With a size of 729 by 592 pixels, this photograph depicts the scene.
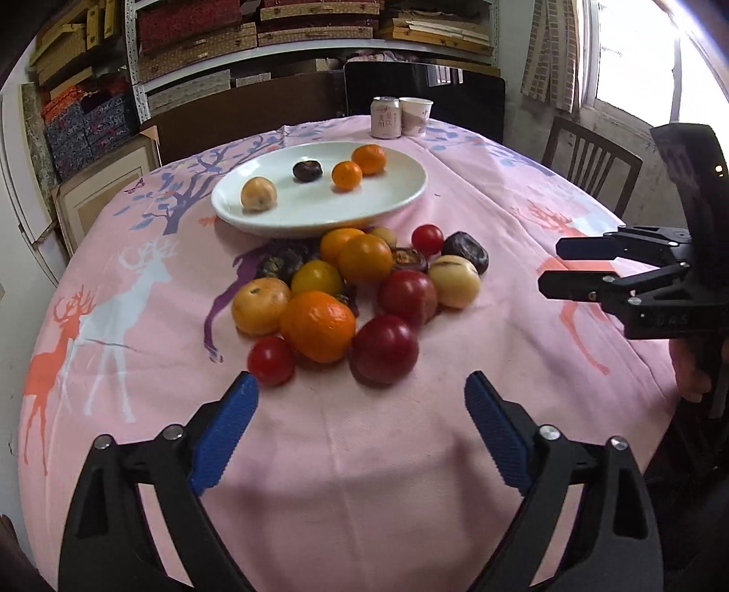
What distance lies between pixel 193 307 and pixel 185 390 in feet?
0.256

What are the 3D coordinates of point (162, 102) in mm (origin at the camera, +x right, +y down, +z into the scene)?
(-870, -869, 762)

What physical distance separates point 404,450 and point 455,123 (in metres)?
1.545

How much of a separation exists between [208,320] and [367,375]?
134 millimetres

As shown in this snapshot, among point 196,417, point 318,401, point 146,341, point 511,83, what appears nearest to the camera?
point 196,417

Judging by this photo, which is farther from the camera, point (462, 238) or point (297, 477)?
point (462, 238)

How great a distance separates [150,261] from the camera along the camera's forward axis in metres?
0.251

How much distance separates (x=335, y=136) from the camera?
1.728 ft

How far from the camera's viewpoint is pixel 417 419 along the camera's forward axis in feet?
0.475

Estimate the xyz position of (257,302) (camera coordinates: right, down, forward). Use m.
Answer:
(-0.067, 0.001, 0.174)

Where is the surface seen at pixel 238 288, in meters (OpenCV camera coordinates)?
(-0.104, -0.010, 0.222)

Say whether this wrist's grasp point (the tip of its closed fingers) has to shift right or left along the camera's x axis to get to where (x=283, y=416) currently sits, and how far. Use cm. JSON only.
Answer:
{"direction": "left", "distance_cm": 4.4}

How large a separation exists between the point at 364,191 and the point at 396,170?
0.213ft

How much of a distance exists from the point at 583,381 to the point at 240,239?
33.2cm

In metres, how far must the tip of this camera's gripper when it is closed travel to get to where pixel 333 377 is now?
0.041

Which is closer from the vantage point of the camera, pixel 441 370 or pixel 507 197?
pixel 441 370

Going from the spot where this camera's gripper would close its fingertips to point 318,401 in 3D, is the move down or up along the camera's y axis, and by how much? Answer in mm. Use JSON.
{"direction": "down", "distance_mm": 24}

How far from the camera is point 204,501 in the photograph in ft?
0.346

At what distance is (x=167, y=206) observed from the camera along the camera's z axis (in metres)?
0.353

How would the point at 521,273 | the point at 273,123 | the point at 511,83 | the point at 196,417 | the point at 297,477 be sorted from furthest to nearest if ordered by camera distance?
the point at 511,83, the point at 273,123, the point at 521,273, the point at 297,477, the point at 196,417

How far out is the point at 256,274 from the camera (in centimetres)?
21.2

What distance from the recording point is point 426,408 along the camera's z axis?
5.88 inches

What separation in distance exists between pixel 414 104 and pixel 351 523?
63.4 centimetres

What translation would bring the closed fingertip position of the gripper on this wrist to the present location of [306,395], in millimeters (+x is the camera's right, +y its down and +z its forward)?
(-32, 22, 27)

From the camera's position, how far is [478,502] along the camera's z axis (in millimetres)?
105

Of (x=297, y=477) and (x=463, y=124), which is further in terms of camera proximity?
(x=463, y=124)

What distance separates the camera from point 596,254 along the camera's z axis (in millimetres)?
160
